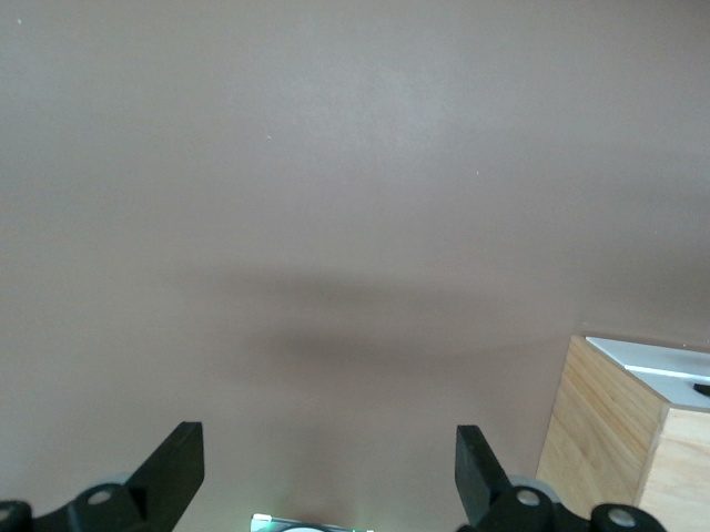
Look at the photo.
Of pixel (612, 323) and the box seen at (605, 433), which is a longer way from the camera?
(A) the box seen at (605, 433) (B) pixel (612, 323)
B
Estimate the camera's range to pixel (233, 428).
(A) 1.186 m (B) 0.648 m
B
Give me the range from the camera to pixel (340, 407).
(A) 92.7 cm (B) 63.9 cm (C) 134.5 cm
B
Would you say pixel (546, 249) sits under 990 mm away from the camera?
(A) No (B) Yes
B
